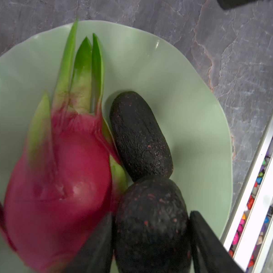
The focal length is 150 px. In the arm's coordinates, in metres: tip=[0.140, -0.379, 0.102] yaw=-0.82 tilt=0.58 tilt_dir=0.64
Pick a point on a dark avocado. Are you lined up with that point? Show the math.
Dark avocado: at (140, 137)
Going straight down, the gripper lands at: (147, 223)
Gap right in the image ≈ -0.003 m
Gap up in the image ≈ 0.053 m
Image right, in the arm's axes = (cos(yaw), sin(yaw)) = (cos(-0.82), sin(-0.82)) = (0.682, -0.731)
Image up, in the arm's axes = (-sin(yaw), cos(yaw)) = (0.731, 0.682)
Move = gap right × image right + gap up × image up = -0.003 × (0.682, -0.731) + 0.053 × (0.731, 0.682) = (0.037, 0.038) m
Target = tip + move = (0.140, -0.379) + (0.037, 0.038) = (0.177, -0.341) m
Distance to move = √(0.037² + 0.038²) = 0.053 m
Lined up (within 0.02 m)? 0.053 ≥ 0.02, so no
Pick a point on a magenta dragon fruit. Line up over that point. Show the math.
Magenta dragon fruit: at (60, 184)
Going straight down, the gripper lands at: (147, 223)
Gap right in the image ≈ -0.052 m
Gap up in the image ≈ 0.023 m
Image right, in the arm's axes = (cos(yaw), sin(yaw)) = (cos(-0.82), sin(-0.82)) = (0.682, -0.731)
Image up, in the arm's axes = (-sin(yaw), cos(yaw)) = (0.731, 0.682)
Move = gap right × image right + gap up × image up = -0.052 × (0.682, -0.731) + 0.023 × (0.731, 0.682) = (-0.019, 0.054) m
Target = tip + move = (0.140, -0.379) + (-0.019, 0.054) = (0.121, -0.325) m
Distance to move = √((-0.019)² + 0.054²) = 0.057 m
Lined up before moving (within 0.02 m)? 0.057 ≥ 0.02, so no
